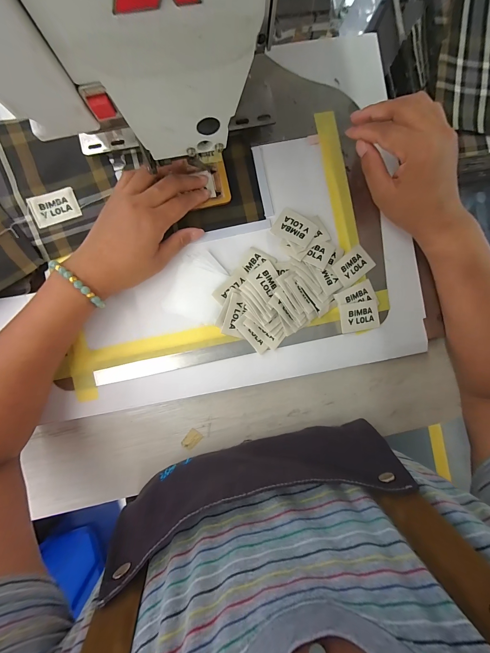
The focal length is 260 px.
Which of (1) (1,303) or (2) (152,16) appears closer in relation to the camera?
(2) (152,16)

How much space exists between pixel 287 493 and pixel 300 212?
0.966ft

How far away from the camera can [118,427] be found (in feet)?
1.026

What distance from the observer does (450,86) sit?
271mm

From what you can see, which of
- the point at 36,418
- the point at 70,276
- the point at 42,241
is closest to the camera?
the point at 70,276

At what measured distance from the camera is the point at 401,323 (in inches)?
12.44

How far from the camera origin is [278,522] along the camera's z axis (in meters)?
0.204

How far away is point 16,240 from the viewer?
0.284 m

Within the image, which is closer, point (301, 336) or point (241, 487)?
point (241, 487)

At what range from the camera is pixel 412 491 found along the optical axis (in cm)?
19.5

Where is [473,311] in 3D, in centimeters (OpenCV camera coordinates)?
(24.0, -1.6, 27.2)

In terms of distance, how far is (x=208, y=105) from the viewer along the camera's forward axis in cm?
17.9

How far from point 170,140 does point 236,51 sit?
0.271 feet

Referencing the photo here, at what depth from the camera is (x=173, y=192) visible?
0.264 meters

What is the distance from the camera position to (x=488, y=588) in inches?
5.94

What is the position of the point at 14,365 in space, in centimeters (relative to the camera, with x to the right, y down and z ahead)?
(-19.9, 3.4, 22.3)

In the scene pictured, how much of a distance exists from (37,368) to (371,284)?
1.186 feet

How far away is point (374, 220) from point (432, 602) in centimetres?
33.5

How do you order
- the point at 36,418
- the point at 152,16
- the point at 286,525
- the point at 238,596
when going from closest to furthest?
the point at 152,16 → the point at 238,596 → the point at 286,525 → the point at 36,418

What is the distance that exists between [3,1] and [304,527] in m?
0.341

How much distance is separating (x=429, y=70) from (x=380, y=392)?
366 millimetres

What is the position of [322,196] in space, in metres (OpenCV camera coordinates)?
(0.094, -0.156, 0.311)
